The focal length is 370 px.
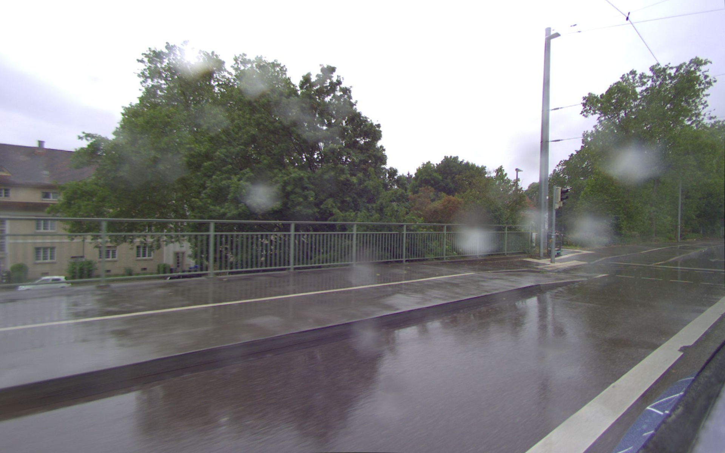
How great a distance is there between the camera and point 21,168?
42.0m

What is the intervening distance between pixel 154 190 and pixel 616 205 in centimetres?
3618

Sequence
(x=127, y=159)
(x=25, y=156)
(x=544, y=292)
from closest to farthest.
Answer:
1. (x=544, y=292)
2. (x=127, y=159)
3. (x=25, y=156)

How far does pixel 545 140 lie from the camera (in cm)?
2010

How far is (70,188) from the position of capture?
85.0ft

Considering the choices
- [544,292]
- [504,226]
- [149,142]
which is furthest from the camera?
[149,142]

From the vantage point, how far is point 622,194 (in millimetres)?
28390

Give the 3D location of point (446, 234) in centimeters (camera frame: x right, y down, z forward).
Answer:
(331, 43, 1389)

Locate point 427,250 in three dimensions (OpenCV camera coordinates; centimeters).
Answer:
(250, 99, 1347)

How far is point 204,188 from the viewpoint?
60.9ft

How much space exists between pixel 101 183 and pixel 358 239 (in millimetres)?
19605

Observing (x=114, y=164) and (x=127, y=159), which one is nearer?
(x=114, y=164)

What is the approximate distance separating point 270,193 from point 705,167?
3065 centimetres

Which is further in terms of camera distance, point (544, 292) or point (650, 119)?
point (650, 119)

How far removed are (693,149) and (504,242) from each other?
20624 millimetres

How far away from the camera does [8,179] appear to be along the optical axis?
40340 mm

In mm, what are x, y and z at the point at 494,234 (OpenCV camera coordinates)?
(6413, 570, 17583)

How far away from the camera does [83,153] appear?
23.8 metres

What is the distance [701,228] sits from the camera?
50.5m

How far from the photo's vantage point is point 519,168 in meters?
22.3

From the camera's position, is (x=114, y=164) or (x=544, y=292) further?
(x=114, y=164)

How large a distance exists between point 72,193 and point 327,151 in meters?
22.2

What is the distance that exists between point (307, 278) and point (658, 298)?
7547 millimetres
